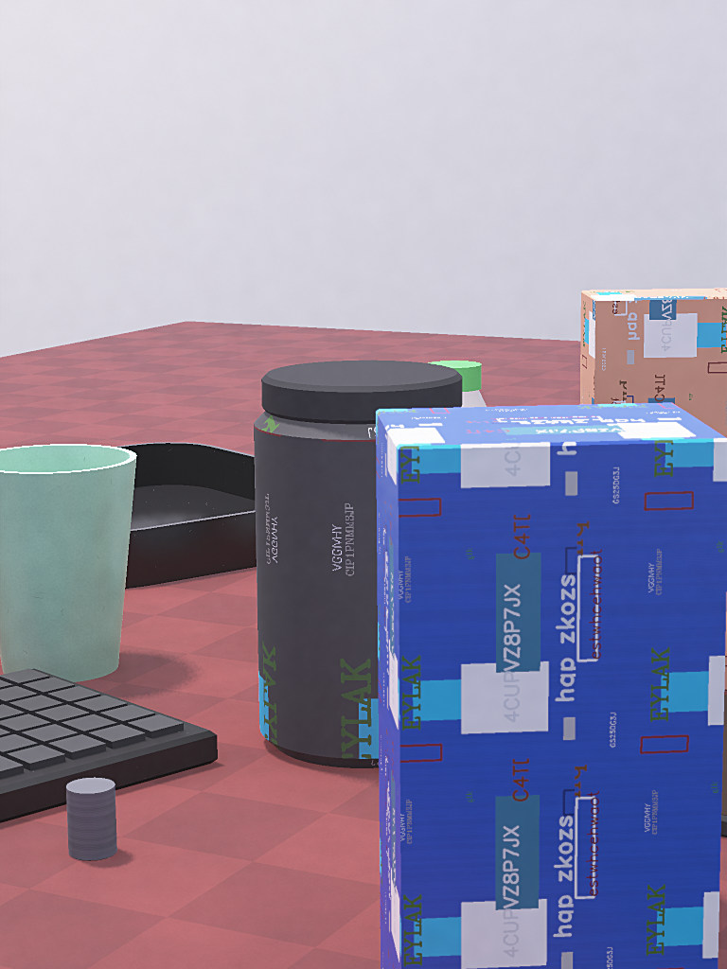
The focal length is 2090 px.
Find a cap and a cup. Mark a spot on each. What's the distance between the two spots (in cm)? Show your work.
Cap: pixel (91, 819), depth ~ 73.4 cm
Cup: pixel (63, 557), depth ~ 94.0 cm
Offset in the image plane ~ 9.3 cm
Depth offset = 94.0 - 73.4 = 20.6 cm
Straight-line distance = sqrt(offset in the image plane**2 + depth offset**2) = sqrt(9.3**2 + 20.6**2) = 22.6 cm
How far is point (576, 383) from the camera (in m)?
1.887
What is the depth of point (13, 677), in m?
0.907
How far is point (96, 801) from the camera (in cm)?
73.4
